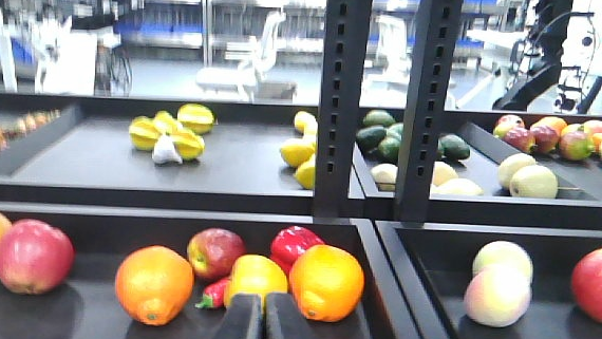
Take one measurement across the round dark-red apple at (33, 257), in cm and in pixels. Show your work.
Physical size ≈ 9.1 cm
Opposite edges: (18, 291), (48, 225)
Size in pixels = √((48 - 18)² + (291 - 225)²) = 72 px
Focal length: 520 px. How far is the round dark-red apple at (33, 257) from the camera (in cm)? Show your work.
Distance = focal length × physical size / size in pixels = 520 × 9.1 / 72 = 65.7 cm
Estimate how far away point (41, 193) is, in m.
0.886
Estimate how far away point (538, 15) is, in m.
2.268
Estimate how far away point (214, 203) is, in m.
0.880
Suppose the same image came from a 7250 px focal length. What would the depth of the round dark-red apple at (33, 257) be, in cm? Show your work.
Distance = focal length × physical size / size in pixels = 7250 × 9.1 / 72 = 916.3 cm
